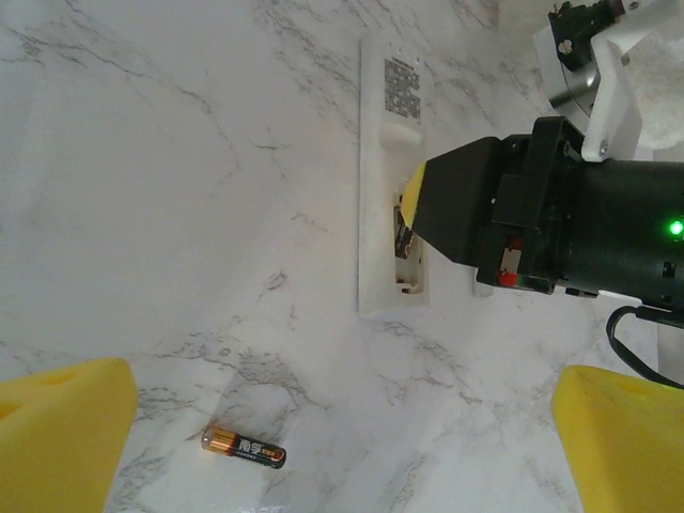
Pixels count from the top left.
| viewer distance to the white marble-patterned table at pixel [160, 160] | 18.8cm |
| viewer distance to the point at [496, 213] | 16.2cm |
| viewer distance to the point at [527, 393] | 36.8cm |
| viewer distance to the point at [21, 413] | 6.8cm |
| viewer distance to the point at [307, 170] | 23.7cm |
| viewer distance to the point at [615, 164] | 16.3cm |
